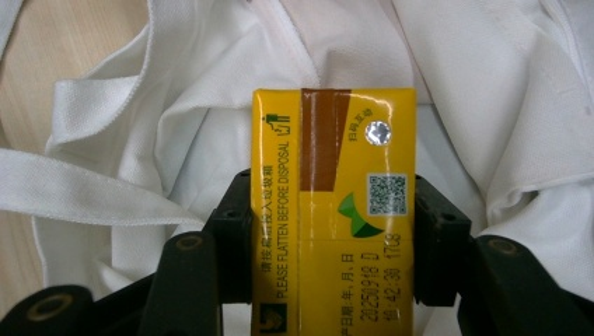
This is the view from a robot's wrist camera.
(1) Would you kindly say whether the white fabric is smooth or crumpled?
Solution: The white fabric is crumpled, with many loose folds.
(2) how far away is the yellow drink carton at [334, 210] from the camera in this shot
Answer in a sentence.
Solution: The camera depth at the yellow drink carton at [334, 210] is 6.9 cm.
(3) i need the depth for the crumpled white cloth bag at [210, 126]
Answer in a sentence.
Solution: The photo places the crumpled white cloth bag at [210, 126] at a depth of 16.1 cm.
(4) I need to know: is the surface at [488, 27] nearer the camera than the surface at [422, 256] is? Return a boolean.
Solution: False
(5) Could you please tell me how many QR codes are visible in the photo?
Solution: There is one QR code visible.
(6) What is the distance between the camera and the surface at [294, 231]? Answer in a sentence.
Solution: The surface at [294, 231] sits 7.1 cm from the camera.
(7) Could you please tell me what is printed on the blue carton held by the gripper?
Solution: The carton is actually yellow, and its printing includes the words "PLEASE FLATTEN BEFORE DISPOSAL".
